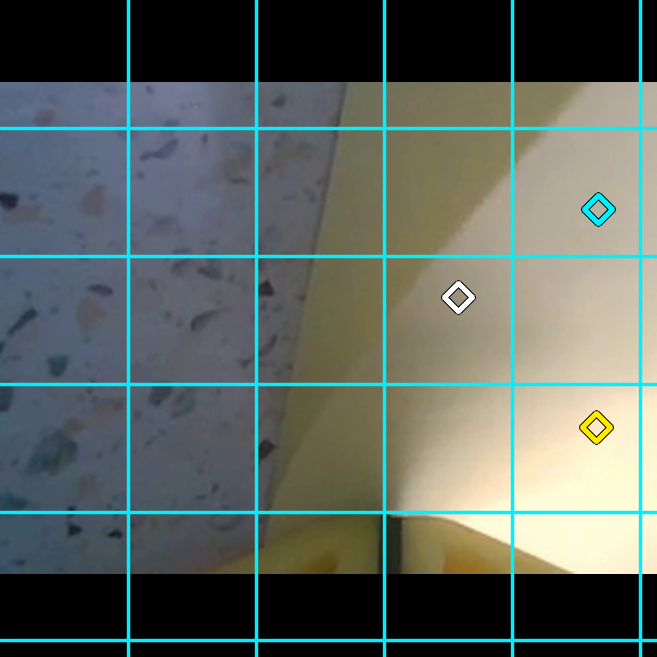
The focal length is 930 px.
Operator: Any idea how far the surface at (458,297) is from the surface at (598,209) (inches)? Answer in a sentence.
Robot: The surface at (458,297) and the surface at (598,209) sit about 0.7 inches from each other.
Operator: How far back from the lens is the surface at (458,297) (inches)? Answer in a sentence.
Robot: The surface at (458,297) sits 3.5 inches from the camera.
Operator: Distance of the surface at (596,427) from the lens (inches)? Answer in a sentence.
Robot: From the viewpoint of this photo, the surface at (596,427) is 4.2 inches away.
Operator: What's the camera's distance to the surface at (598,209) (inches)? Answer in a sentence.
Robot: The photo places the surface at (598,209) at a depth of 3.6 inches.
